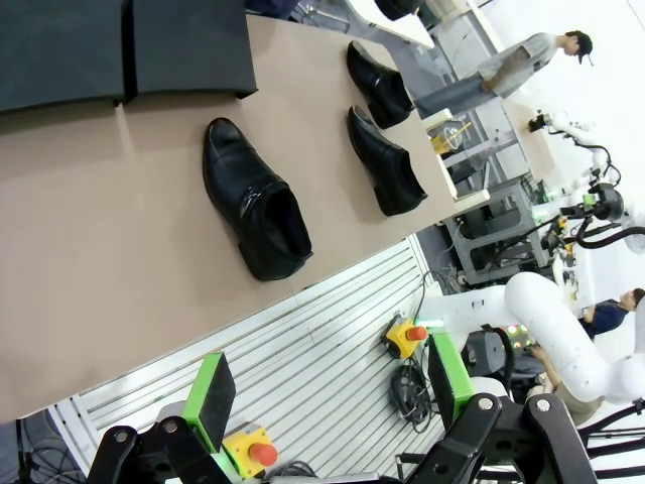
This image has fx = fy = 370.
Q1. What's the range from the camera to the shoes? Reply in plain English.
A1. Along the camera's viewing axis, the shoes are 49.4 centimeters out.

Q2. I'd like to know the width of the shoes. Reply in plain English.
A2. The real-world width of the shoes is close to 10.5 centimeters.

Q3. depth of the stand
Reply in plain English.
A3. The camera sees the stand at a depth of 46.8 centimeters.

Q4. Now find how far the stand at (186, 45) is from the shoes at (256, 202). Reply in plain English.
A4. The stand lies at a distance from the shoes of about 27.0 centimeters.

